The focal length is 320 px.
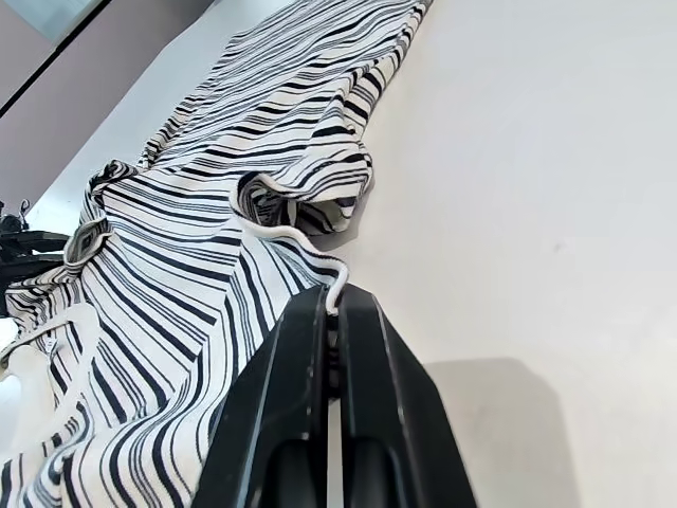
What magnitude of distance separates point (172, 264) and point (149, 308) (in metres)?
0.033

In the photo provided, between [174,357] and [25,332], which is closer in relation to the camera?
[174,357]

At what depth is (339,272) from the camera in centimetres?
10.5

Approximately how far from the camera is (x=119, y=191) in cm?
32.7

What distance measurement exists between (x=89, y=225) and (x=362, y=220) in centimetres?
31.1

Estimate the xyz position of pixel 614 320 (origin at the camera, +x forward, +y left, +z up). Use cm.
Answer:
(9.7, -8.4, -1.4)

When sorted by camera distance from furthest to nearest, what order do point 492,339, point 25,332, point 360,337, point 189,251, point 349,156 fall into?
point 25,332, point 189,251, point 349,156, point 492,339, point 360,337

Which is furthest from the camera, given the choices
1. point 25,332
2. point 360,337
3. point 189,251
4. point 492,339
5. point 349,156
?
point 25,332

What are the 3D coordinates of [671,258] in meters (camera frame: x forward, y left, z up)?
(0.097, -0.102, 0.004)

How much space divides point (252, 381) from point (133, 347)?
181 millimetres

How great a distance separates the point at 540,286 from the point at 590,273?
15 mm

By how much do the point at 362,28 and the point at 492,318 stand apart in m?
0.255

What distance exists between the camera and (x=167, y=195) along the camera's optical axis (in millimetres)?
281

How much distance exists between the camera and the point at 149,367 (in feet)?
0.604

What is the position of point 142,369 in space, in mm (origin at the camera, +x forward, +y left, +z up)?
(187, 113, -57)

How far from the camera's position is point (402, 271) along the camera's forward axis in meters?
0.138

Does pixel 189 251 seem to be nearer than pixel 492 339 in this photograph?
No

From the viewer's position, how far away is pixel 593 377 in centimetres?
9.3

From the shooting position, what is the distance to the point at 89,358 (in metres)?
0.229

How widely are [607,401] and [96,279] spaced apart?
1.165 ft

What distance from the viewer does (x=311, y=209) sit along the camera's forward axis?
5.97 inches

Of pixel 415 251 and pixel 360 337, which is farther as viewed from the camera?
pixel 415 251

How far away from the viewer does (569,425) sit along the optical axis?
0.090 m
